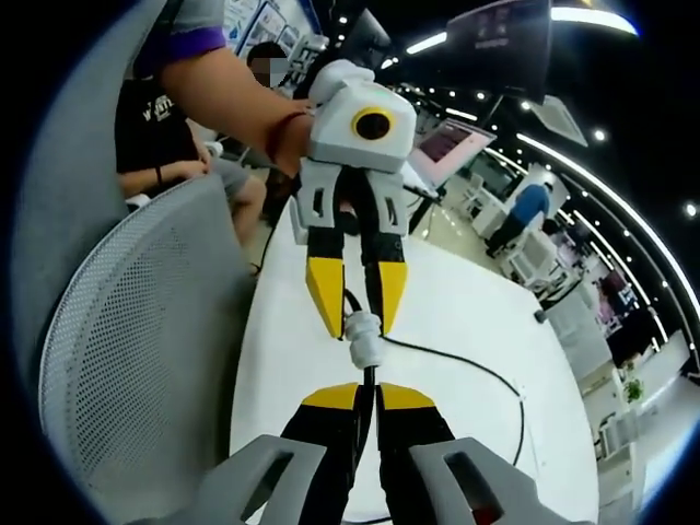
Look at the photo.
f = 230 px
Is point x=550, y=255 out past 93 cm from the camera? Yes.
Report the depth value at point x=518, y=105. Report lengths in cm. Around 255.5 cm.
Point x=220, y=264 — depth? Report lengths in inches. Around 10.1 in.
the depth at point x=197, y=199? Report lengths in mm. Around 194 mm.
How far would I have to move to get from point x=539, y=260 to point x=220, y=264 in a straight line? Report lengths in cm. Around 284.4 cm.
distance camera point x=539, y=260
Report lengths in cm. Around 204.3 cm.
